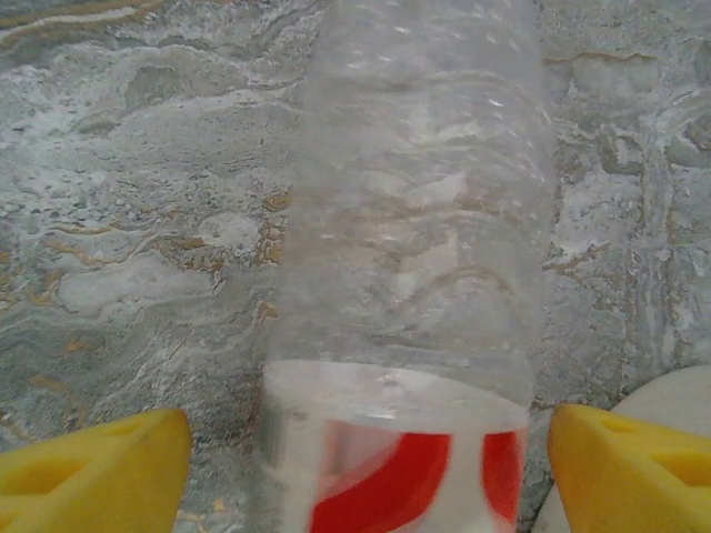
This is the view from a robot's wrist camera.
What distance is the spot near <133, 222> from the camera at? Roughly is fine. Reply in plain English.
=> The camera is 12 centimeters from the spot near <133, 222>.
The spot at <59, 454> or the spot at <47, 268>: which one is farther away from the camera? Reply in plain English.
=> The spot at <47, 268>, I'd say.
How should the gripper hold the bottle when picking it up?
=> Grip it gently around its sides so that the thin walls don't get crushed.
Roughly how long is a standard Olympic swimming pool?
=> An Olympic swimming pool is 50 metres long.
What depth would a depth sensor at the camera report for the spot at <356, 294>? Roughly is fine. Reply in plain English.
=> Maybe 14 centimeters.
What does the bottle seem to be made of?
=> Clear plastic
dist the spot at <670, 461> to the spot near <133, 222>? Roughly is fine. Reply in plain English.
=> Just about 13 centimeters.
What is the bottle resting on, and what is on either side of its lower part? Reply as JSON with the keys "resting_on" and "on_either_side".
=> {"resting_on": "grey stone-patterned surface", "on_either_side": "yellow gripper fingers"}
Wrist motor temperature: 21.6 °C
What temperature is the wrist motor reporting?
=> 21.6 °C
